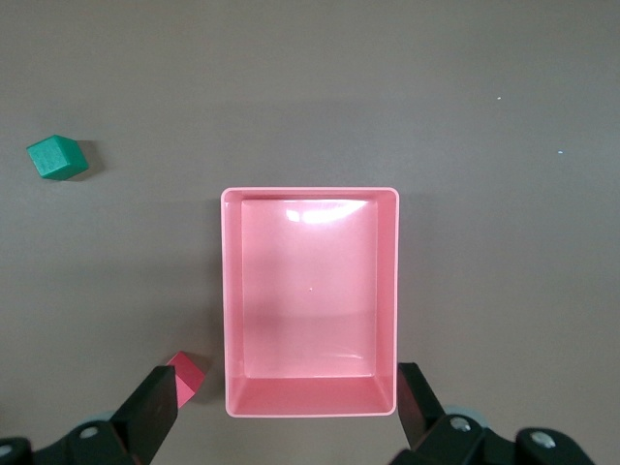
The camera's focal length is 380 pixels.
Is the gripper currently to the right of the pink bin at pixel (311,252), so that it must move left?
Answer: No
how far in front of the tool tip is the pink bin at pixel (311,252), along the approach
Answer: Around 441mm to go.
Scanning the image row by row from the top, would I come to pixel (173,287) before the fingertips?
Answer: Yes.
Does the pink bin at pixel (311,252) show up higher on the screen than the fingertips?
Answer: Yes.
